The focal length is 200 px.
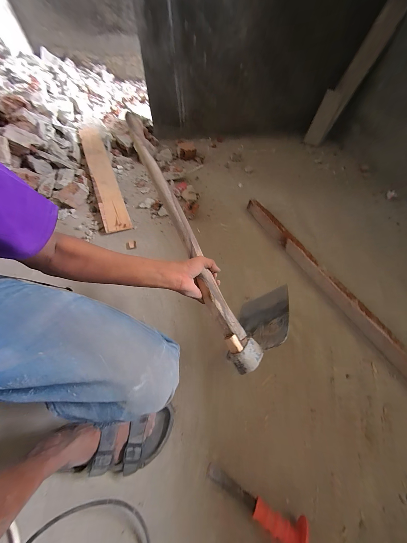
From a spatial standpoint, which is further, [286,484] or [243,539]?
[286,484]

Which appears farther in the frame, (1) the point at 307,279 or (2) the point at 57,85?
(2) the point at 57,85

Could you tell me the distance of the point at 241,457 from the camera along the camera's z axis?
462 mm

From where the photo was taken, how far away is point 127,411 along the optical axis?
0.887 feet

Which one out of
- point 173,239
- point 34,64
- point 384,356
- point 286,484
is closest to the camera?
point 286,484

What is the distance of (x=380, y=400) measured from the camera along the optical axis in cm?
51.4

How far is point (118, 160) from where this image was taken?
102.9 centimetres

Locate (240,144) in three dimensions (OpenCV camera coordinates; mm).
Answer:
(231, -780, 1175)

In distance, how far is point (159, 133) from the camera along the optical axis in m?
1.194

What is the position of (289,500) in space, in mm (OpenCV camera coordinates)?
(184, 486, 427)

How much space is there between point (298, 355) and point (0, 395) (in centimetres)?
61.5

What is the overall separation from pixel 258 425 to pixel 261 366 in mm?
130

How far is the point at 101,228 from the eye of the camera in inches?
31.25

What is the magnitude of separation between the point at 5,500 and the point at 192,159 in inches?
48.43

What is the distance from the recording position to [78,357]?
27.3 cm

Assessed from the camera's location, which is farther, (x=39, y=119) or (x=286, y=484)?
(x=39, y=119)

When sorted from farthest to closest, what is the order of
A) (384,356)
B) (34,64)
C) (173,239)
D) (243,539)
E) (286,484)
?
(34,64) > (173,239) > (384,356) > (286,484) > (243,539)

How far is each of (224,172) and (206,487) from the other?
1204mm

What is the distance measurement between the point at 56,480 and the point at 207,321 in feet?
1.526

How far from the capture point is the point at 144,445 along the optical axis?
0.445 metres

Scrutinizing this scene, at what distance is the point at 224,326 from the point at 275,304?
0.622 feet

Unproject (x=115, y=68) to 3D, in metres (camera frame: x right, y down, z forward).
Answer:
(-0.671, -1.568, 1.494)

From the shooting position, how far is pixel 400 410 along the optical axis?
1.647 ft
